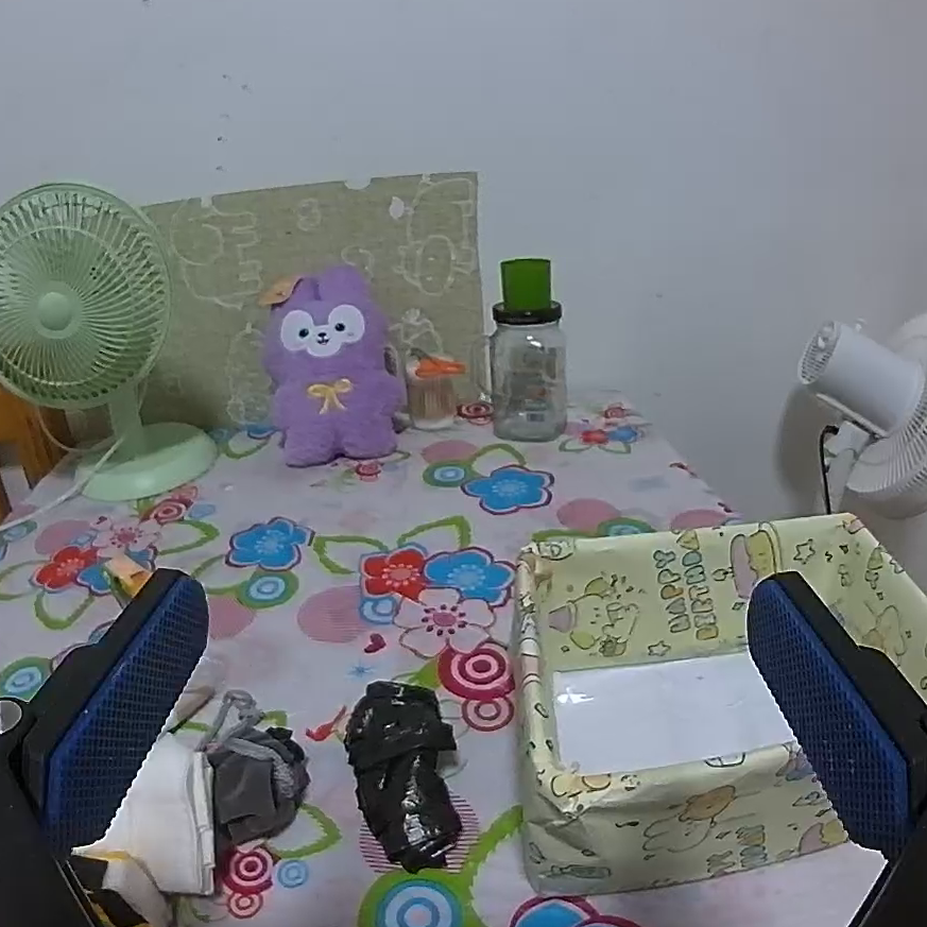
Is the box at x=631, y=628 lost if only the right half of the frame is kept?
No.
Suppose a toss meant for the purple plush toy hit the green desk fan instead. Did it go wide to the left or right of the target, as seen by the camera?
Left.
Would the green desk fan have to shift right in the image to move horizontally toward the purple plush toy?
Yes.
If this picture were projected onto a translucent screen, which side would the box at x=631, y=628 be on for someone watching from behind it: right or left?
Left.
